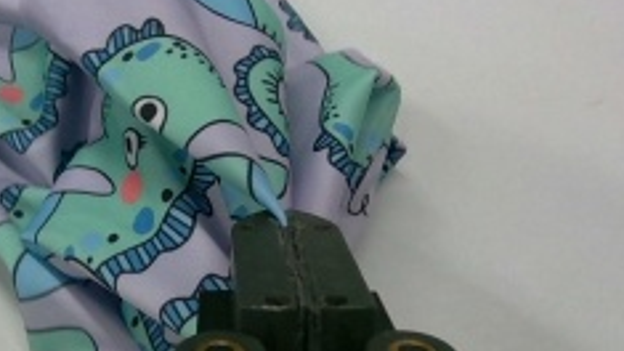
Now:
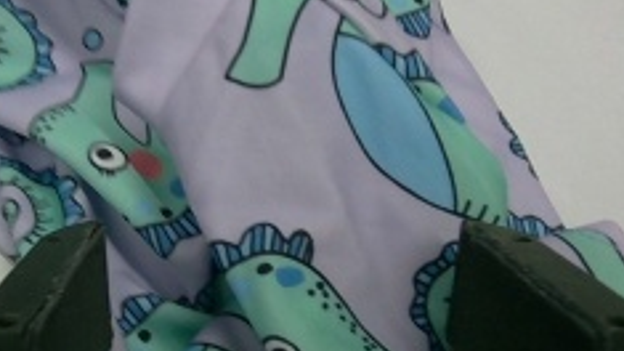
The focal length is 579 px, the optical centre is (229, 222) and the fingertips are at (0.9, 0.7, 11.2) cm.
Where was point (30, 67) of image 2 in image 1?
out of view
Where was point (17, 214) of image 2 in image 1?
out of view
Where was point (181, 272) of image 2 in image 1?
[39, 161]
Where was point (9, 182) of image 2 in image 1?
out of view
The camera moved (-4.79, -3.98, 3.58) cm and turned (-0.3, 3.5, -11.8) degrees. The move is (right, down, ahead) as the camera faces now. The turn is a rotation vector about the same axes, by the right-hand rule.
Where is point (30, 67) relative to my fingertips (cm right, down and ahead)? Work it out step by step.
Match in image 1: out of view, so can't triangulate
Depth by eye ≈ 15.1 cm
Right of the camera = (x - centre x) × depth / focal length = (30 - 229) × 15.1 / 579 = -5.2 cm
Down from the camera = (y - centre y) × depth / focal length = (67 - 222) × 15.1 / 579 = -4.0 cm
From the fingertips = (right, down, depth) - fingertips = (-5.2, -4.0, 15.1) - (0.9, 0.7, 11.2) = (-6.1, -4.7, 3.9) cm
Is that point where the fingertips would close? no
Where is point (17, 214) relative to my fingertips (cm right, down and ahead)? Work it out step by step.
Match in image 1: out of view, so can't triangulate
Depth by eye ≈ 13.8 cm
Right of the camera = (x - centre x) × depth / focal length = (17 - 229) × 13.8 / 579 = -5.1 cm
Down from the camera = (y - centre y) × depth / focal length = (214 - 222) × 13.8 / 579 = -0.2 cm
From the fingertips = (right, down, depth) - fingertips = (-5.1, -0.2, 13.8) - (0.9, 0.7, 11.2) = (-6.0, -0.9, 2.6) cm
Is that point where the fingertips would close? no
